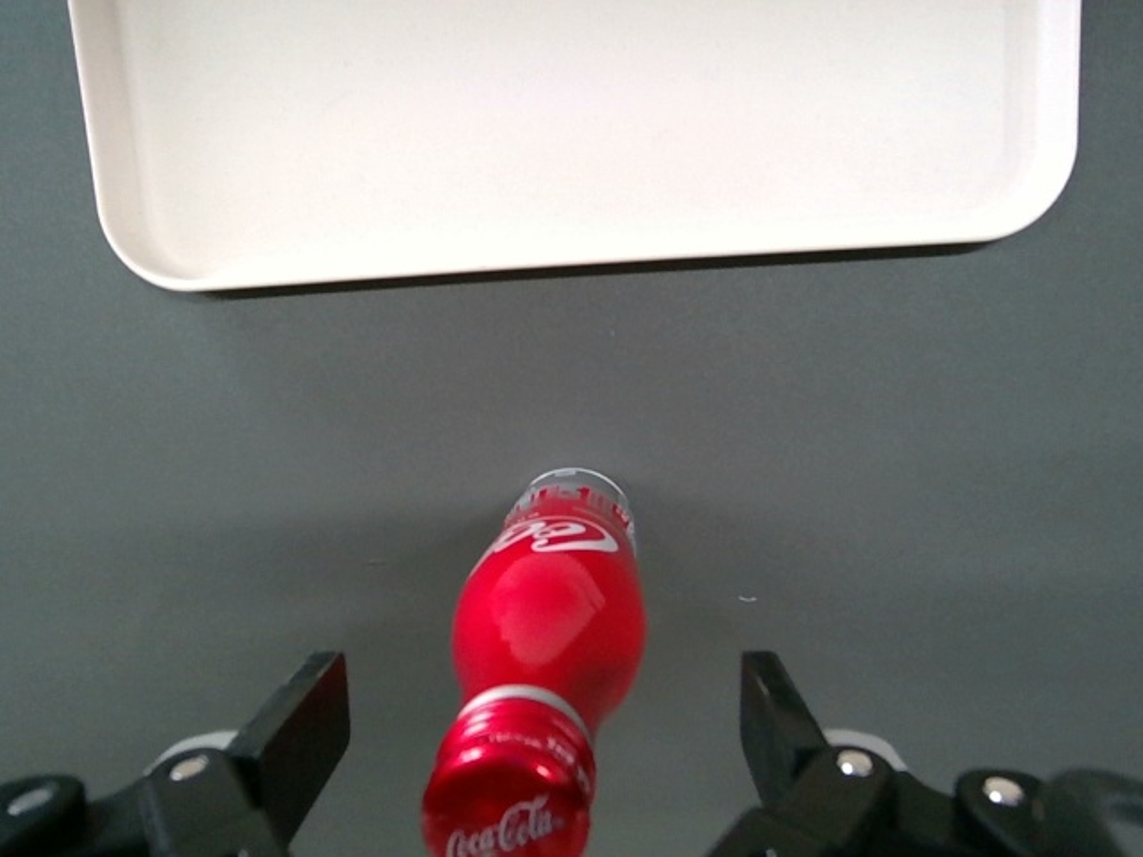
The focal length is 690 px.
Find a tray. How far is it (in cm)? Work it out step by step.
Pixel: (279, 141)
Opposite edges: (90, 145), (1076, 145)
Size in pixels = 1076 - 90 = 986 px
True size ≈ 38.2 cm
Depth = focal length · true size / size in pixels = 690 · 38.2 / 986 = 26.7 cm
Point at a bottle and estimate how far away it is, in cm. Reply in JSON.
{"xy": [549, 625], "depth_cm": 15.6}
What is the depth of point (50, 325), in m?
0.290
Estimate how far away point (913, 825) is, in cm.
8.9
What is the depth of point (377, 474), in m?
0.292
